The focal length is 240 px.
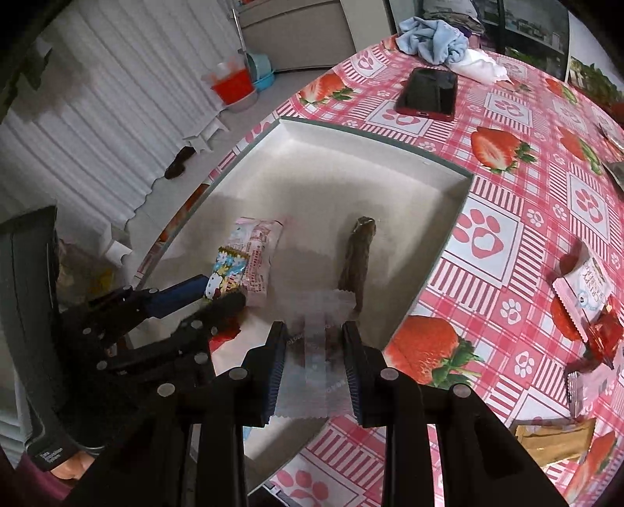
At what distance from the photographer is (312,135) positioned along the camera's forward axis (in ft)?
0.747

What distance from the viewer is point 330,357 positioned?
0.379ft

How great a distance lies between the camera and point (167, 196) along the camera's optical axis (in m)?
1.389

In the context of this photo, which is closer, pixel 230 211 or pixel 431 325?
pixel 431 325

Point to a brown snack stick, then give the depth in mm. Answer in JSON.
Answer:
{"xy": [357, 257], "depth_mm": 159}

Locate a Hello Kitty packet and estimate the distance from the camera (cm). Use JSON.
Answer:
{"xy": [228, 273], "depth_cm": 16.7}

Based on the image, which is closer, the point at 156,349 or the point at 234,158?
the point at 156,349

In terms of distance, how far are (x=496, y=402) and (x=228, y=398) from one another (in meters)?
0.163

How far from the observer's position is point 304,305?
0.467 feet

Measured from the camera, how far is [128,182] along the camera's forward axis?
1.334 m

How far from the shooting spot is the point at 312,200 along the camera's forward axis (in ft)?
0.693

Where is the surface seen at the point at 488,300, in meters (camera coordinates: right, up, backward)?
(0.123, -0.024, -0.137)

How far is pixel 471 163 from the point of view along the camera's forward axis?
0.599 feet

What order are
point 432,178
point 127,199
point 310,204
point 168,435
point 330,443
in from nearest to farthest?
point 168,435 < point 330,443 < point 432,178 < point 310,204 < point 127,199

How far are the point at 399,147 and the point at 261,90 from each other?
2.108 metres

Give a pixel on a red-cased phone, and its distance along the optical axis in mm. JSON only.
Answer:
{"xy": [429, 94], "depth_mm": 229}

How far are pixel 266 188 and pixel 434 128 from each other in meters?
0.199

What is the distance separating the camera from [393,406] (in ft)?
0.200

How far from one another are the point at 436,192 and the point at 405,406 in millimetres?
176

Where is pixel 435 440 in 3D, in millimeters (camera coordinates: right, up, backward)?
(79, -114, -112)
